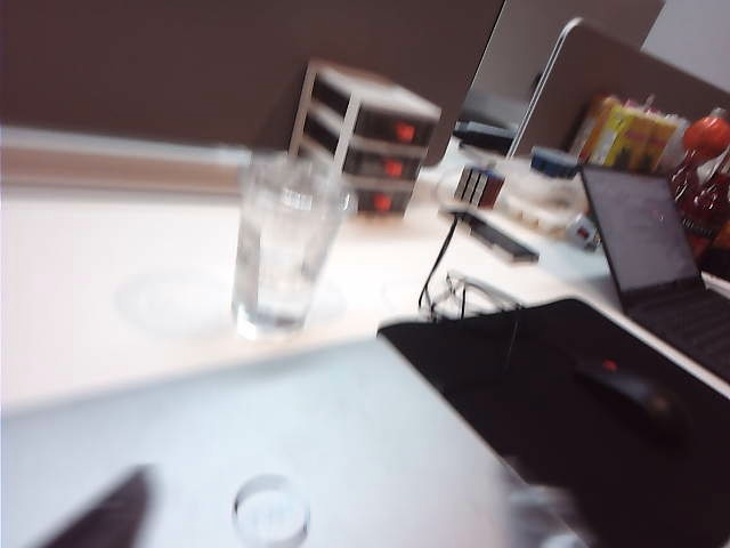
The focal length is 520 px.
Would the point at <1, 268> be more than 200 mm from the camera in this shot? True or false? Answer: True.
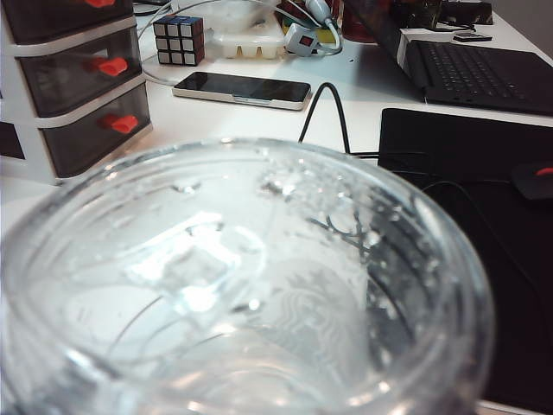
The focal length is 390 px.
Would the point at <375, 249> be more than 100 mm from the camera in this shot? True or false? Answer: True.
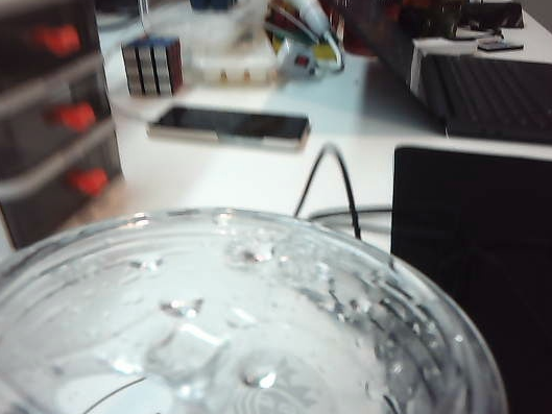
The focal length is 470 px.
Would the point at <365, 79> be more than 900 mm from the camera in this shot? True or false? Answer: False.
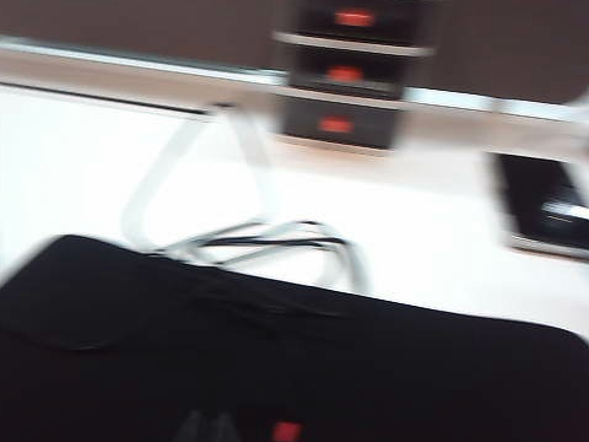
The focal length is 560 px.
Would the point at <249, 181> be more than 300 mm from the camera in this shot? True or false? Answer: True.
